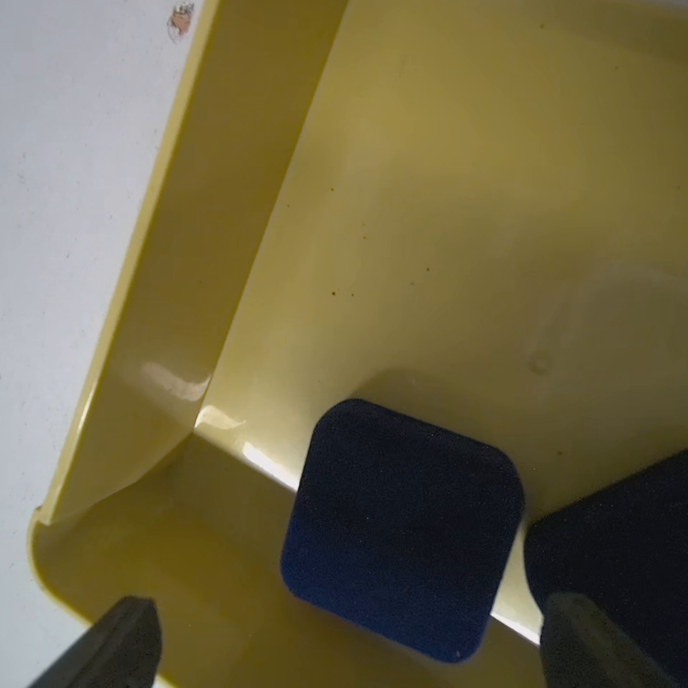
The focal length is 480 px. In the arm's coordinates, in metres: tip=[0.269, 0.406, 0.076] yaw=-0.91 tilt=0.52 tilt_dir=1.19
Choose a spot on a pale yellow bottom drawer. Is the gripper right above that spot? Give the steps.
Pale yellow bottom drawer: pixel (254, 187)
Spot straight below the gripper: (379, 534)
Error right in the image ≈ -0.039 m
Error up in the image ≈ 0.091 m
Image right, in the arm's axes = (cos(yaw), sin(yaw)) = (cos(-0.91), sin(-0.91)) = (0.614, -0.790)
Image up, in the arm's axes = (-sin(yaw), cos(yaw)) = (0.790, 0.614)
Move = error right × image right + error up × image up = -0.039 × (0.614, -0.790) + 0.091 × (0.790, 0.614) = (0.048, 0.087) m
New position = tip + move = (0.269, 0.406) + (0.048, 0.087) = (0.317, 0.493) m
Distance to move = √(0.048² + 0.087²) = 0.099 m
Lined up (within 0.02 m)? 0.099 ≥ 0.02, so no
